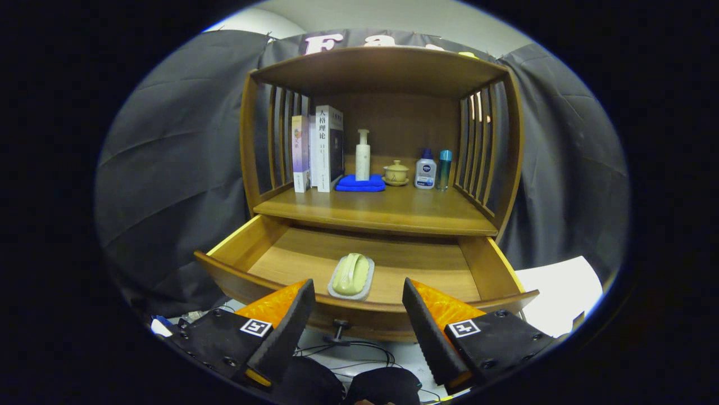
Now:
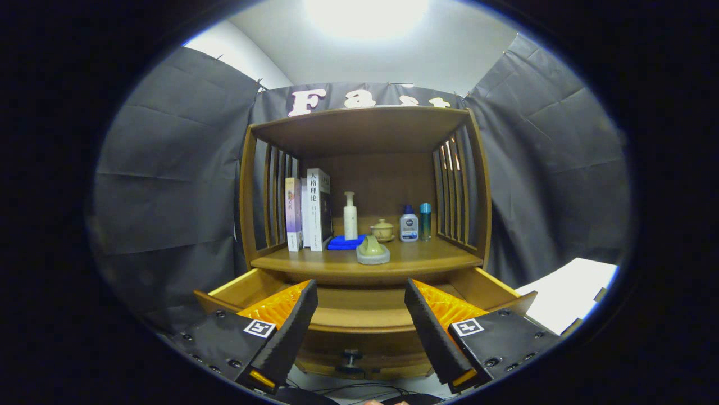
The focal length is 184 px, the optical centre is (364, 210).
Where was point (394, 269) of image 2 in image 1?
[402, 224]
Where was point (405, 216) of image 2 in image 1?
[423, 160]
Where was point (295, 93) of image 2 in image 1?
[309, 39]
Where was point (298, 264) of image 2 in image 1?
[304, 209]
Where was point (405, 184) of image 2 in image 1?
[427, 128]
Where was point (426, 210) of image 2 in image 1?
[446, 158]
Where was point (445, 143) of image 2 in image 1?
[476, 93]
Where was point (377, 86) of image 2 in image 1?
[401, 33]
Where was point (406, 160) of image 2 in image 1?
[430, 103]
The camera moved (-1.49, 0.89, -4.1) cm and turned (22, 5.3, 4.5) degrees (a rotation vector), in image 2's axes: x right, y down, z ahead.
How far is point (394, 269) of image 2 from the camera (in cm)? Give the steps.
Match in image 1: (402, 224)
Lens distortion: too large to triangulate
Depth ≈ 34.7 cm
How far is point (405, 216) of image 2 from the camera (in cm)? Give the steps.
Match in image 1: (423, 160)
Lens distortion: too large to triangulate
Depth ≈ 60.4 cm
